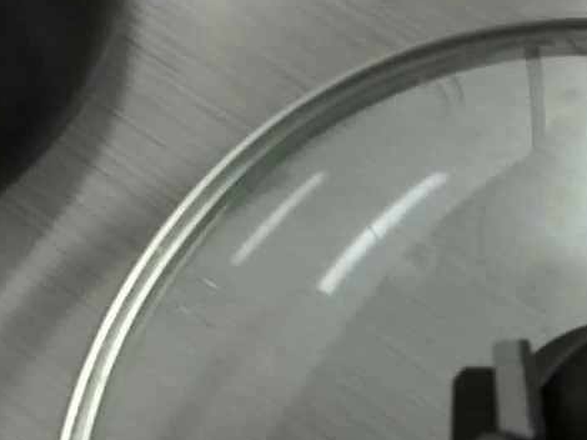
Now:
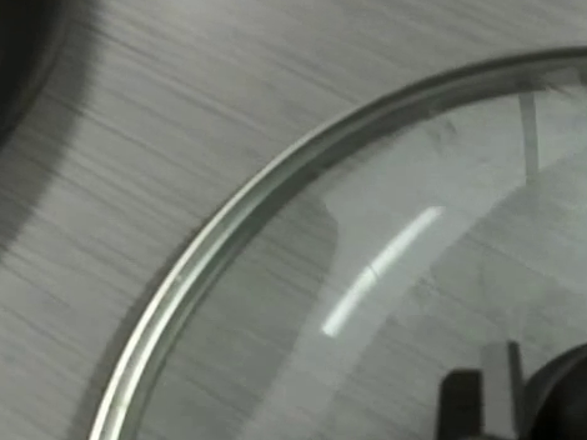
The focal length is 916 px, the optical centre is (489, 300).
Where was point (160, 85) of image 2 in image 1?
[184, 96]
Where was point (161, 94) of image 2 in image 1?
[184, 104]
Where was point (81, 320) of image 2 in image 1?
[110, 292]
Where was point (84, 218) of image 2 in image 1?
[115, 205]
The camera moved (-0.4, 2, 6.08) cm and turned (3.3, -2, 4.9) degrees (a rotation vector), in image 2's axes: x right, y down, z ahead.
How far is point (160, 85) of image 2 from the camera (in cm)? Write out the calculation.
Match in image 1: (184, 96)
Lens distortion: small
With the camera's turn undone = (184, 96) rotated by (-3.3, 2, -4.9) degrees = (208, 177)
Disparity in y = 177 − 85 = 92 px
Pixels from centre = 177 − 300 = -123 px
Depth = (focal length × move down − pixels from centre × move ahead) / disparity = (916 × 2 − (-123) × 6.08) / 92 = (1832 − (-747.84)) / 92 = 2579.84 / 92 = 28.0 cm
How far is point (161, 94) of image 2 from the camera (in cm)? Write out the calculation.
Match in image 1: (184, 104)
Lens distortion: small
With the camera's turn undone = (184, 104) rotated by (-3.3, 2, -4.9) degrees = (209, 185)
Disparity in y = 185 − 94 = 91 px
Pixels from centre = 185 − 300 = -115 px
Depth = (focal length × move down − pixels from centre × move ahead) / disparity = (916 × 2 − (-115) × 6.08) / 91 = (1832 − (-699.2)) / 91 = 2531.2 / 91 = 27.8 cm
